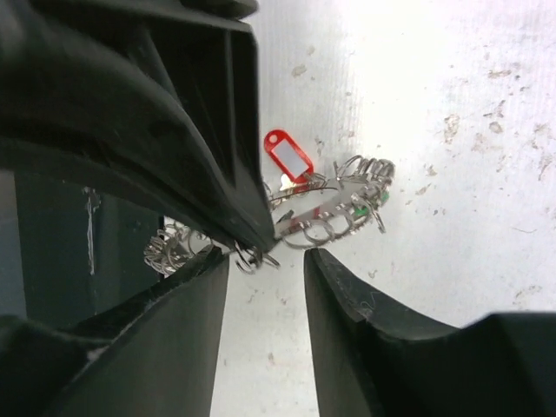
Which lies at a shorter distance from the camera: the spot at pixel (466, 122) or the spot at pixel (0, 235)?

The spot at pixel (466, 122).

I'm wondering how far the spot at pixel (466, 122) is from the spot at pixel (153, 228). Report lengths in mm. Roughly is fine.

266 mm.

Measure how far the spot at pixel (0, 235) and the spot at pixel (447, 112) are from each other. Report lengths in mm. Roughly is fine.

401 mm.

Length of the straight line joining the spot at pixel (36, 178) and the spot at pixel (252, 353) (mm)? Roughly is fine.

246 mm.

What's the camera depth reading for the spot at pixel (252, 353) (mm)? Roughly is fine.

340 mm.

Give me the range from the camera to the spot at pixel (21, 189). Report lengths in mm. Roughly is fine.

329 mm.

